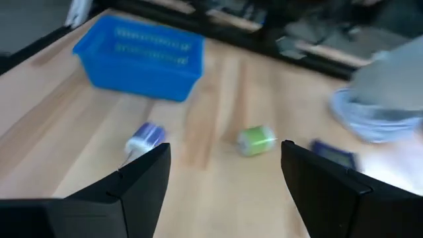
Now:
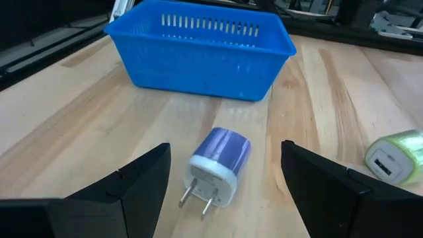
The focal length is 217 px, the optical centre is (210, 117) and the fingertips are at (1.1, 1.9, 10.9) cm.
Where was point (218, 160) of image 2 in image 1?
[147, 140]
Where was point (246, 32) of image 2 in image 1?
[180, 47]
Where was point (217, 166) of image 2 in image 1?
[146, 143]
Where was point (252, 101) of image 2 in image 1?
[179, 101]
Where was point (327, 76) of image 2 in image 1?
[237, 84]
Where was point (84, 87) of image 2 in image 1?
[53, 86]
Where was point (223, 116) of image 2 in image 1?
[156, 111]
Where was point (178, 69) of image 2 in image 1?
[127, 79]
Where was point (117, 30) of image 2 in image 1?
[83, 49]
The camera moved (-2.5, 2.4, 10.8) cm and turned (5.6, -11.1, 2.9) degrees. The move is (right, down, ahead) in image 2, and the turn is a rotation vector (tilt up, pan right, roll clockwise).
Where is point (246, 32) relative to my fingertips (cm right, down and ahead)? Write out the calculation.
In image 1: (180, 47)
Lens distortion: small
Without the rotation = (180, 47) rotated by (-5.6, 11.1, -2.9) degrees = (220, 71)
Disparity in y = 71 - 32 = 39 px
Pixels from centre = 71 - 117 = -46 px
Depth = (focal length * move down - pixels from centre * move ahead) / disparity = (217 * 2.4 - (-46) * 10.8) / 39 = (520.8 - (-496.8)) / 39 = 1017.6 / 39 = 26.1 cm
Right of the camera = (x - centre x) * depth / focal length = (246 - 210) * 26.1 / 217 = 4.3 cm
Down from the camera = (y - centre y) * depth / focal length = (32 - 117) * 26.1 / 217 = -10.2 cm
From the fingertips = (right, down, depth) - fingertips = (4.3, -10.2, 26.1) - (1.1, 1.9, 10.9) = (3.2, -12.1, 15.2) cm
Between the fingers? no
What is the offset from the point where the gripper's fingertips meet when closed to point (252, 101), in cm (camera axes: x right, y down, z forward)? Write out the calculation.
In image 1: (179, 101)
Lens distortion: small
Without the rotation = (179, 101) rotated by (-5.6, 11.1, -2.9) degrees = (221, 123)
Disparity in x = 221 - 252 = -31 px
Pixels from centre = 221 - 210 = 11 px
Depth = (focal length * move right - pixels from centre * move ahead) / disparity = (217 * (-2.5) - 11 * 10.8) / (-31) = (-542.5 - 118.8) / (-31) = -661.3 / (-31) = 21.3 cm
Right of the camera = (x - centre x) * depth / focal length = (252 - 210) * 21.3 / 217 = 4.1 cm
Down from the camera = (y - centre y) * depth / focal length = (101 - 117) * 21.3 / 217 = -1.6 cm
From the fingertips = (right, down, depth) - fingertips = (4.1, -1.6, 21.3) - (1.1, 1.9, 10.9) = (3.0, -3.5, 10.4) cm
Between the fingers? no
